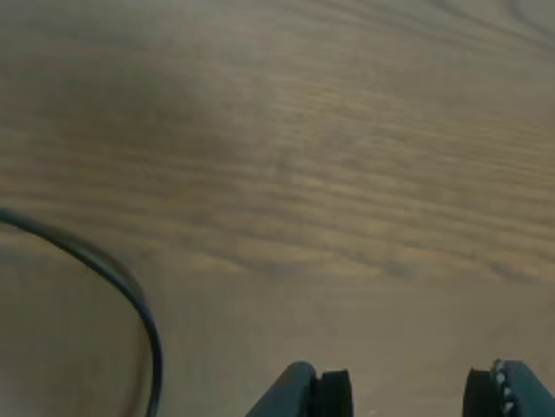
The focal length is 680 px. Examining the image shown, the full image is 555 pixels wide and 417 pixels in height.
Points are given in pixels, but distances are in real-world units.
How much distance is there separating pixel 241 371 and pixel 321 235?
0.317 ft

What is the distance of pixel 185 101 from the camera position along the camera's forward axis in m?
0.45

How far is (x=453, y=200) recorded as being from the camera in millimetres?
472

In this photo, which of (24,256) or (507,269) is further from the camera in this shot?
(507,269)

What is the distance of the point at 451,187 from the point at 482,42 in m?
0.14

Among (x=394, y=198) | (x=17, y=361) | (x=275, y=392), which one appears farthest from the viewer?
(x=394, y=198)

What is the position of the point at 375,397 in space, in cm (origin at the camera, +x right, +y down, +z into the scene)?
(6.0, 11.2, 41.1)

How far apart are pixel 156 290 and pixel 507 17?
366 millimetres

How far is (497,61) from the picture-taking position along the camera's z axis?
53.0 centimetres

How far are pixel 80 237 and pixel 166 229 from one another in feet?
0.15

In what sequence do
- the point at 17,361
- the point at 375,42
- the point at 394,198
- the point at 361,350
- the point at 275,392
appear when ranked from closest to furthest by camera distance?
the point at 275,392, the point at 17,361, the point at 361,350, the point at 394,198, the point at 375,42

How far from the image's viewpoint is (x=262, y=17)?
0.49 m

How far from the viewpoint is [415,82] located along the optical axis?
1.647 ft

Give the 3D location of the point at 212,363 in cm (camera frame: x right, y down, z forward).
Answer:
(-3.3, 8.5, 39.7)

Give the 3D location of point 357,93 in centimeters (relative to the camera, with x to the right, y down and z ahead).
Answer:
(5.8, -8.3, 48.6)

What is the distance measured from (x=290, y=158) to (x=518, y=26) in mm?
251

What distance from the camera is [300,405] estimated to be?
8.4 centimetres

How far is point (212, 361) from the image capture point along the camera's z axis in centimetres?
39.7

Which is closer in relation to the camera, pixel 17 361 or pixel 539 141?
pixel 17 361

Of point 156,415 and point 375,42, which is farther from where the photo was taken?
point 375,42

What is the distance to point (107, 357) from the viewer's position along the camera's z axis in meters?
0.39

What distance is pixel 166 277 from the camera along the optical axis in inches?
16.09

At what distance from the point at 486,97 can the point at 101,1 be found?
0.28 metres
